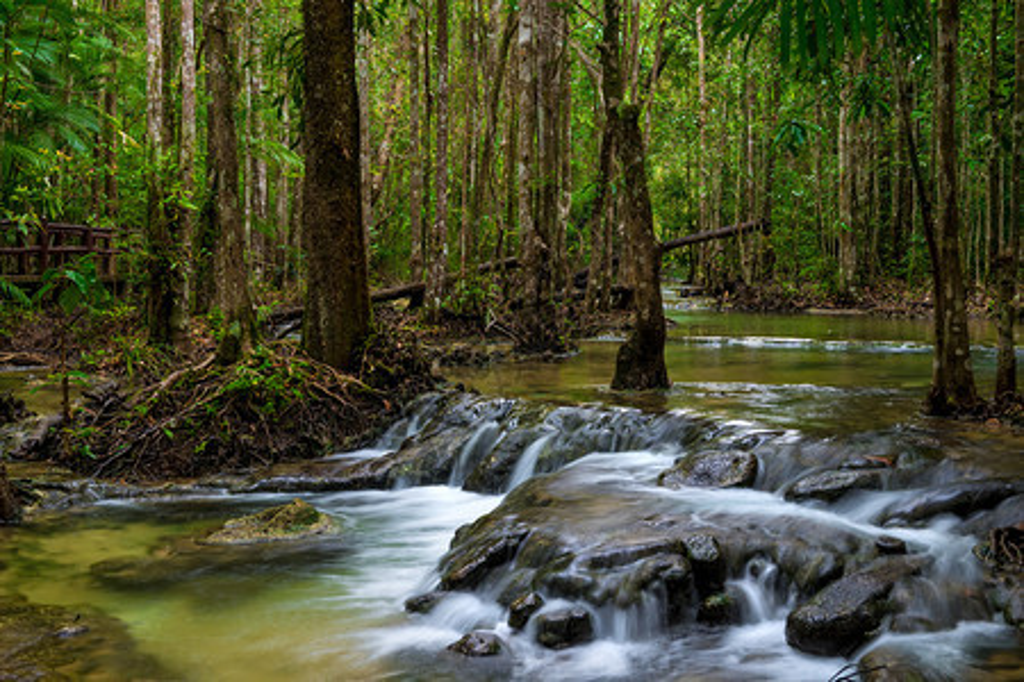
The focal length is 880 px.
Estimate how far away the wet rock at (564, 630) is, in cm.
482.0
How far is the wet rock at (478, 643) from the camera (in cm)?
475.8
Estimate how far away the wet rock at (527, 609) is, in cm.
497.3
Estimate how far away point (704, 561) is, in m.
5.082
